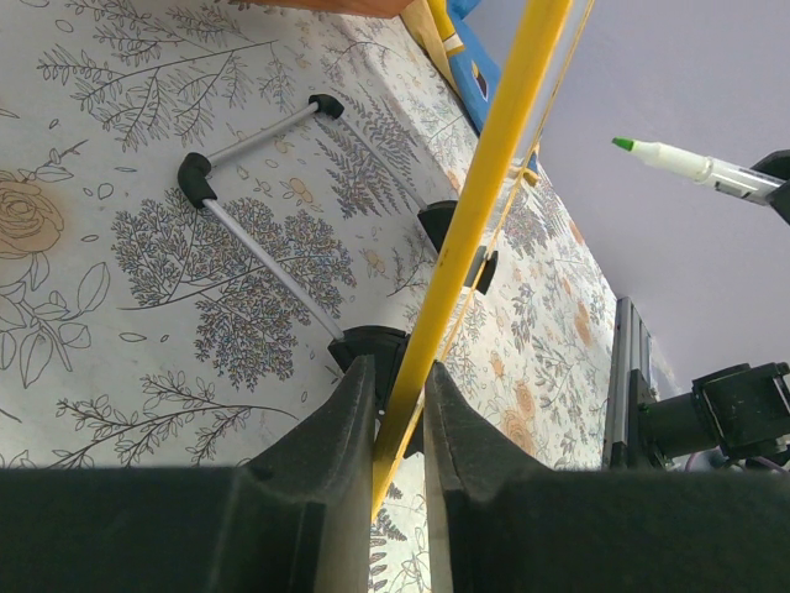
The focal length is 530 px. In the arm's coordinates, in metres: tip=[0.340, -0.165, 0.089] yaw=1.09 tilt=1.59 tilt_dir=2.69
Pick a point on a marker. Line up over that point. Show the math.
Marker: pixel (740, 182)
Going straight down, the gripper lands at: (223, 460)
Gap right in the picture ~ 0.070 m
Gap up in the picture ~ 0.071 m
Picture right, in the arm's axes = (cos(yaw), sin(yaw)) = (cos(1.09), sin(1.09)) = (0.462, 0.887)
Picture up, in the arm's axes = (-sin(yaw), cos(yaw)) = (-0.887, 0.462)
Move = gap right * picture right + gap up * picture up = 0.070 * (0.462, 0.887) + 0.071 * (-0.887, 0.462) = (-0.031, 0.095) m
New position = tip + move = (0.340, -0.165) + (-0.031, 0.095) = (0.309, -0.070) m
Length of the move = sqrt((-0.031)**2 + 0.095**2) = 0.100 m
Lined up to begin with (within 0.02 m)? 0.100 >= 0.02, so no
